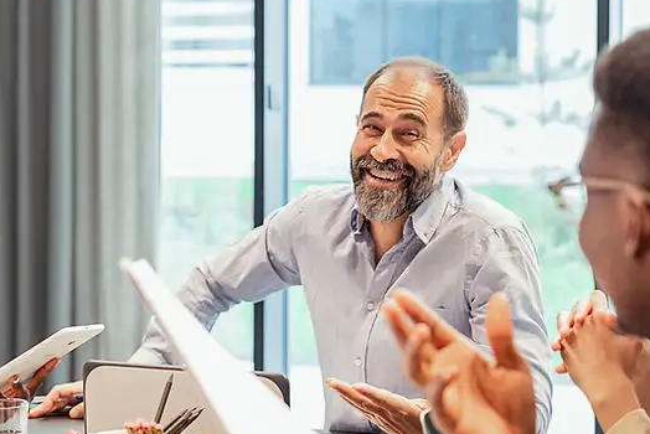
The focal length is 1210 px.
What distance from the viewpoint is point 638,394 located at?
177 cm

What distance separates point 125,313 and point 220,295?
1158mm

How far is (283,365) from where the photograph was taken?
404 cm

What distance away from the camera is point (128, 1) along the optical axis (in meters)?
3.90

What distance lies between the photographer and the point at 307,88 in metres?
3.94

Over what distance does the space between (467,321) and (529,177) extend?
1230mm

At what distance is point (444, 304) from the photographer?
2.55 metres

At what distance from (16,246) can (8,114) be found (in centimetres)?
44

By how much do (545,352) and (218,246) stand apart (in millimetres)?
1827

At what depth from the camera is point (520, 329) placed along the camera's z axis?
2357 mm

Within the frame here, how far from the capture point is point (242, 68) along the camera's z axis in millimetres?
3931

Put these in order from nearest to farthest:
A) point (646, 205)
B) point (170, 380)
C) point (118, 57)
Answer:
point (646, 205)
point (170, 380)
point (118, 57)

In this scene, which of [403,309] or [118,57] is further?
[118,57]

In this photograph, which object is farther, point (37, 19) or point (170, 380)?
point (37, 19)

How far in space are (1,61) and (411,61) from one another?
1813 mm

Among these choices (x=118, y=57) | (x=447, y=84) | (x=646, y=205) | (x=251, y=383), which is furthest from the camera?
(x=118, y=57)

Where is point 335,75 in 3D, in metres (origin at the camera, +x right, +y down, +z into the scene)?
(0.03, -0.46, 3.90)

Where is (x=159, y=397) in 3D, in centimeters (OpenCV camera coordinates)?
(-24, 26, 176)

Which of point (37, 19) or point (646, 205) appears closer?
point (646, 205)

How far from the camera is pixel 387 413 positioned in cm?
194

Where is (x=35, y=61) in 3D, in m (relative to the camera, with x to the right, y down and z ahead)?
(-0.96, -0.52, 4.02)

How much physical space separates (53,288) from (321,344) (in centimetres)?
150

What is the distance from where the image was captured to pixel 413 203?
8.64 ft
